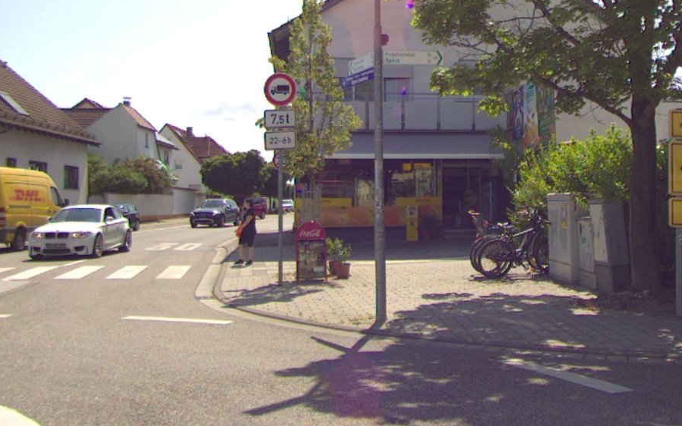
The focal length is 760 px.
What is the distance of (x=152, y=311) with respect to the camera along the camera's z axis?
1027 centimetres

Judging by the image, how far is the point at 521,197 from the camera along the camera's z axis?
56.5ft

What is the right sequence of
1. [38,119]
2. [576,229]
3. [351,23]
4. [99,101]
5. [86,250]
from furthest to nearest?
[99,101], [38,119], [351,23], [86,250], [576,229]

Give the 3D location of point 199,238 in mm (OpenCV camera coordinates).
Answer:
(-5197, 883, 28619)

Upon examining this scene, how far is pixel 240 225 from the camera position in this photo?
62.3 ft

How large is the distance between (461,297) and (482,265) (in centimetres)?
318

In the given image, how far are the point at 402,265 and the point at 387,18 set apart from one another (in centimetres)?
1191

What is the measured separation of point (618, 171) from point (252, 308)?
6.04 m

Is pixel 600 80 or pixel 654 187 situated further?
pixel 654 187

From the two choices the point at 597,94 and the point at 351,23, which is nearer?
the point at 597,94

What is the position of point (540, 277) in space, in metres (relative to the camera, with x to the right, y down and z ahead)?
(3.47, 1.08, 12.98)

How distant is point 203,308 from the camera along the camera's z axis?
10455 mm

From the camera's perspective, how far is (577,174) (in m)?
13.4

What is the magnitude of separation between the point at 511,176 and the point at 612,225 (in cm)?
973

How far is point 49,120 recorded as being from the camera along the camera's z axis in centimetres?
3952

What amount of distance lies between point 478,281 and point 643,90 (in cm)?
426

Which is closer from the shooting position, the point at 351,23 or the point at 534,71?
the point at 534,71

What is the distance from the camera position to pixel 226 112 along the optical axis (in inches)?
543

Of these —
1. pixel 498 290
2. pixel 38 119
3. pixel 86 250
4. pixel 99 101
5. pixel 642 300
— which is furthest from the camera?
pixel 99 101

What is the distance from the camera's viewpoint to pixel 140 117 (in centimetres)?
5695

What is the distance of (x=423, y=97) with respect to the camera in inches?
937

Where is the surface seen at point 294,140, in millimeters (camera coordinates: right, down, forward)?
(-830, -1291, 13926)

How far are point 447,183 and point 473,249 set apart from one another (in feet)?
64.1
